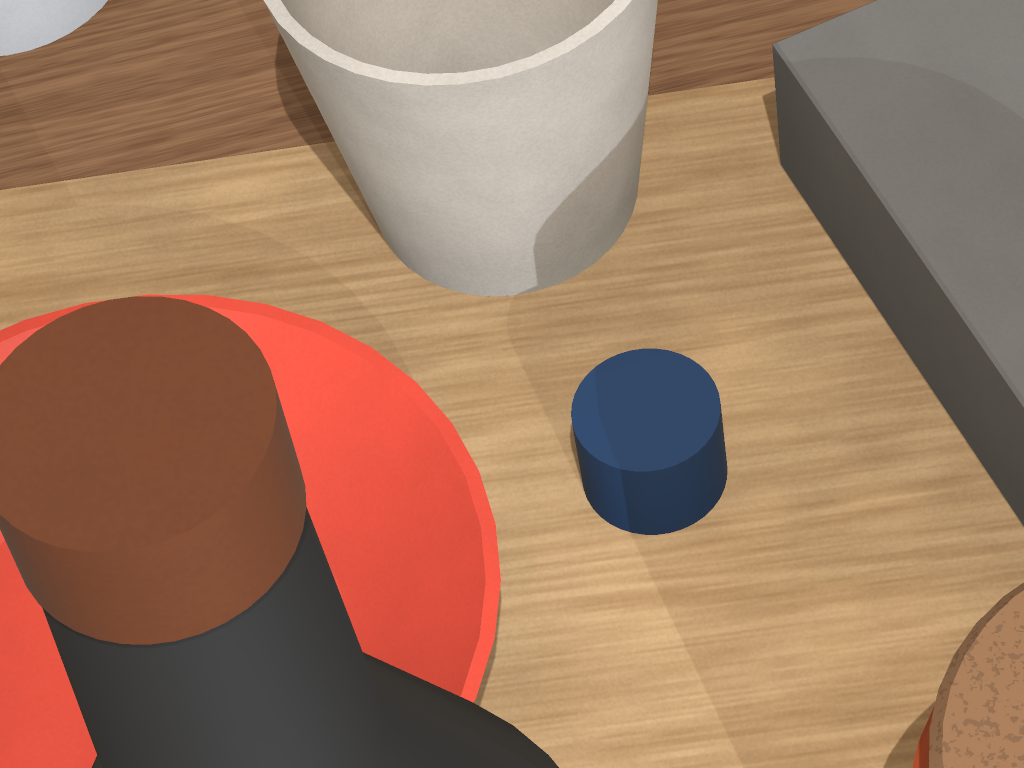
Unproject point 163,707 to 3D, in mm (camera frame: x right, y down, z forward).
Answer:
(-35, 33, 317)

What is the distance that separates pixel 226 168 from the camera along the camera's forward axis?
0.71 meters

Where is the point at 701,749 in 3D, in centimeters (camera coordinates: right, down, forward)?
(3.7, 7.2, 61.3)

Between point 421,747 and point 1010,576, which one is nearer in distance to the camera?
point 421,747

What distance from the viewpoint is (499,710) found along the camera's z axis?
24.56 inches

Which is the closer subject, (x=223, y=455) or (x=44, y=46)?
(x=223, y=455)

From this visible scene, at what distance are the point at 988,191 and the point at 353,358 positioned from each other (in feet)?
0.44

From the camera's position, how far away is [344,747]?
33.8 cm

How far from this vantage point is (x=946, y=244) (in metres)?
0.63

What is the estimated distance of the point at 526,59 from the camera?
23.98 inches

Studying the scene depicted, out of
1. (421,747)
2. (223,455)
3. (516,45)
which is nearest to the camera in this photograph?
(223,455)

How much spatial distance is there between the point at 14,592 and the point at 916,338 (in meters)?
0.20

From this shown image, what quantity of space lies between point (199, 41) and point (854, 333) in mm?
178

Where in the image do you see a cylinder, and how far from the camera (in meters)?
(650,441), 0.628 meters

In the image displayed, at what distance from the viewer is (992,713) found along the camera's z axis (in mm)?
469

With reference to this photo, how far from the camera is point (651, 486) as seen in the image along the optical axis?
0.63m

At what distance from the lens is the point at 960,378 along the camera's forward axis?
0.63 m

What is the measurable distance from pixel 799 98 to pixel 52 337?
37.2cm
